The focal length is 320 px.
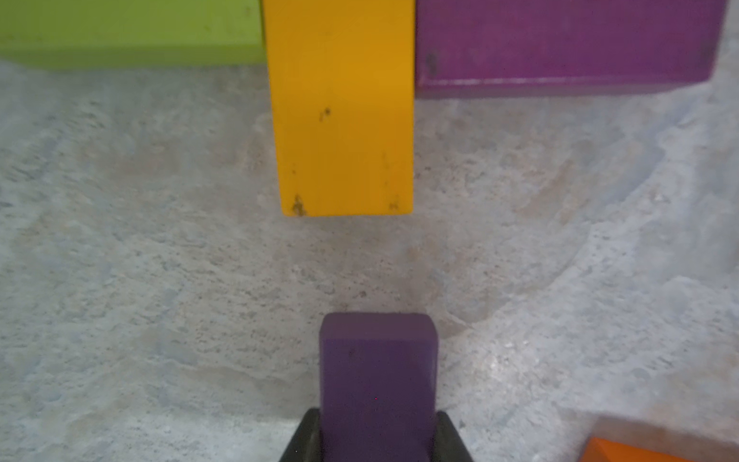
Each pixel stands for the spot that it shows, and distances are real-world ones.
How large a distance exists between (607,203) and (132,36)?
0.111 meters

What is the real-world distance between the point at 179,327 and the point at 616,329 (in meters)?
0.123

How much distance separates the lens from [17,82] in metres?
0.082

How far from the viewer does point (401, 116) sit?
2.53 inches

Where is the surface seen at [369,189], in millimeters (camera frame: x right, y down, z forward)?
(0, -8, 68)

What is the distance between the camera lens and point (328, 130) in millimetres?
66

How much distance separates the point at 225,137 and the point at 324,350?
0.054 meters

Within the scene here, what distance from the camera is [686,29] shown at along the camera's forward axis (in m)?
0.059

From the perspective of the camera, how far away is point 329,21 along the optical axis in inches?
2.45

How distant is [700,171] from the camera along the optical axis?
7.6 centimetres

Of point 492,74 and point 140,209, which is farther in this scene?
point 140,209

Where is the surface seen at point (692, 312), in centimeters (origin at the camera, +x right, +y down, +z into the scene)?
(8.8, 2.1, 8.3)

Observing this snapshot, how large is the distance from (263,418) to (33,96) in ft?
0.325

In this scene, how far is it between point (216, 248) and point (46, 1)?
0.055 m

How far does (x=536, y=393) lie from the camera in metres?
0.091

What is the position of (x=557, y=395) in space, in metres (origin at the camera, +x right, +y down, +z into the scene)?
(0.055, 0.045, 0.091)

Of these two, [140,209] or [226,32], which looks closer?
[226,32]

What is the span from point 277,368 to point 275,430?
0.021 metres

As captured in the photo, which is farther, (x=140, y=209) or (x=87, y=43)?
(x=140, y=209)

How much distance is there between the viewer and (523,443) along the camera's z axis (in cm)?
9.5

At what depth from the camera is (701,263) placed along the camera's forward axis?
0.263 feet
